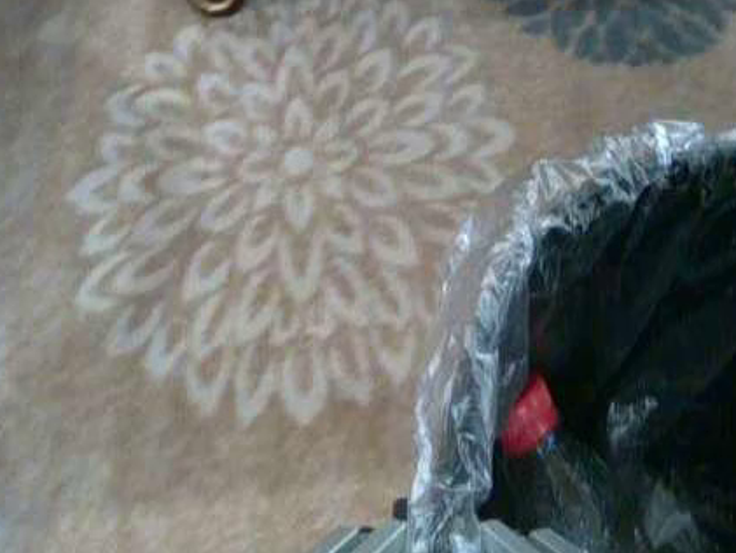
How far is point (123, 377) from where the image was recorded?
1.639ft

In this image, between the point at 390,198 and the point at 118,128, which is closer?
the point at 390,198

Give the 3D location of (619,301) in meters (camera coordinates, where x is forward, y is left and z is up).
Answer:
(0.235, -0.107, -0.008)

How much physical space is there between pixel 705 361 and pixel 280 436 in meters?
0.326

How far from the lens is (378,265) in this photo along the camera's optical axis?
21.13 inches

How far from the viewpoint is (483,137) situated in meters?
0.598

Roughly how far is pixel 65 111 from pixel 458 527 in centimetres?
62.1

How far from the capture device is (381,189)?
1.886ft

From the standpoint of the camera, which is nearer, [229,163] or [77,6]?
[229,163]

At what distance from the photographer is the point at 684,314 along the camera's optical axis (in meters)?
0.236

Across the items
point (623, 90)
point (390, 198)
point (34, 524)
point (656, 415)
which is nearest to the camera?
point (656, 415)

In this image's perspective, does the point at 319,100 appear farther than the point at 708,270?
Yes

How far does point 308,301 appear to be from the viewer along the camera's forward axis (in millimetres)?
523

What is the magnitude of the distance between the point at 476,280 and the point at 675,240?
9.2 centimetres

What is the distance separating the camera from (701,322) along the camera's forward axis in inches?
9.28

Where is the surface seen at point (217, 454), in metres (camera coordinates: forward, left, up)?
(0.465, 0.122, -0.109)

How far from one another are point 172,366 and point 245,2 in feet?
1.194

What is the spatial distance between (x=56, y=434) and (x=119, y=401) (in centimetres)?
5.2

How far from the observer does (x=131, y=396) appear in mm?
491

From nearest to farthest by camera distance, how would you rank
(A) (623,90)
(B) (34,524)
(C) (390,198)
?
(B) (34,524), (C) (390,198), (A) (623,90)

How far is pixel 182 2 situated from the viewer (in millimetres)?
707

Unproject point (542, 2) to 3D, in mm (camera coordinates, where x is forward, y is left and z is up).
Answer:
(686, -212, 248)

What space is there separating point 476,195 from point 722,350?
1.137 feet
